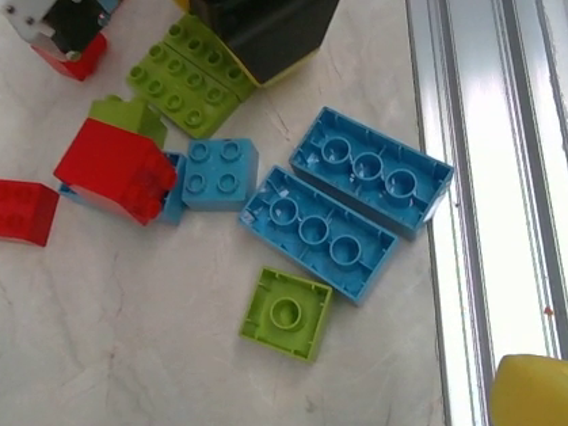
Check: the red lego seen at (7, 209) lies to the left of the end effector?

yes

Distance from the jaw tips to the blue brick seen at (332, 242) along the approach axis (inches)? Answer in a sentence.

The approach-axis offset between the TCP and the blue brick seen at (332, 242) is 4.8in.

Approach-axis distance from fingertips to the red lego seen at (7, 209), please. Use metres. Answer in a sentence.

Depth-wise, along the approach, the red lego seen at (7, 209) lies in front of the fingers by 0.184m.

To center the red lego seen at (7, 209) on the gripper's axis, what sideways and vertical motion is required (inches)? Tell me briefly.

It's 4.6in left and 2.6in down.

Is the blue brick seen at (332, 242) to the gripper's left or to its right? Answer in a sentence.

The side of the gripper that the blue brick seen at (332, 242) is on is the right.

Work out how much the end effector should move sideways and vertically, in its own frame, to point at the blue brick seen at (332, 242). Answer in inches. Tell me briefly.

Go 1.8in right and 1.9in down.

